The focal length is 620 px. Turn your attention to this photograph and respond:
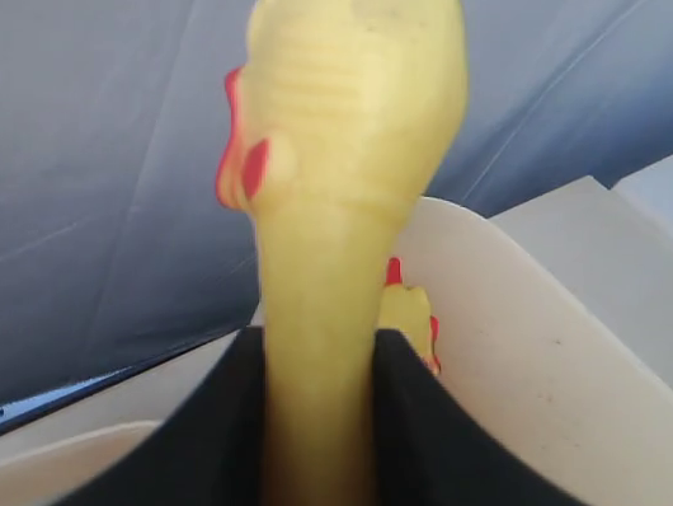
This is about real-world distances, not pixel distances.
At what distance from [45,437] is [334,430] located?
0.978 ft

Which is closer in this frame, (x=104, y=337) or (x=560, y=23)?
(x=104, y=337)

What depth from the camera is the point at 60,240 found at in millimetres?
471

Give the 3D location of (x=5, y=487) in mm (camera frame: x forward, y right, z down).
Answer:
(181, -94, 66)

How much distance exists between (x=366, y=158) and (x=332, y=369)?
1.34 inches

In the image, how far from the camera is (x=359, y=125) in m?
0.098

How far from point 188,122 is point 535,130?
0.602 m

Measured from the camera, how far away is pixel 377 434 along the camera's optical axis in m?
0.109

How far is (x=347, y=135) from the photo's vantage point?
0.321 ft

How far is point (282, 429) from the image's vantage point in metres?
0.102

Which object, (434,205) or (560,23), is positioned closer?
(434,205)

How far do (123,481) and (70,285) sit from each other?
0.496 meters

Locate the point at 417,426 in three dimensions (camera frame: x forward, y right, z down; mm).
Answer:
(85, 11, 23)

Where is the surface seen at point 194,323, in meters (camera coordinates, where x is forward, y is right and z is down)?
(0.719, -0.162, 0.080)

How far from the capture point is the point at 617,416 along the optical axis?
1.145 feet

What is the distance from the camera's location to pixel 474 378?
15.78 inches

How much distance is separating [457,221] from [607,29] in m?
0.539

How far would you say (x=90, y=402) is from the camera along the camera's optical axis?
0.367 m

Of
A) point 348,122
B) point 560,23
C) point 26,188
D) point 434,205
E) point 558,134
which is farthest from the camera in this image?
point 558,134

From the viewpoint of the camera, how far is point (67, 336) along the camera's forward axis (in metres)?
0.582

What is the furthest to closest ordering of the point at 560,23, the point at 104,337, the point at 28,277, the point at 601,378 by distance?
the point at 560,23
the point at 104,337
the point at 28,277
the point at 601,378

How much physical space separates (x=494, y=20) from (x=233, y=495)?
1.960 ft

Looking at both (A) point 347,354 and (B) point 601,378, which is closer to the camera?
(A) point 347,354
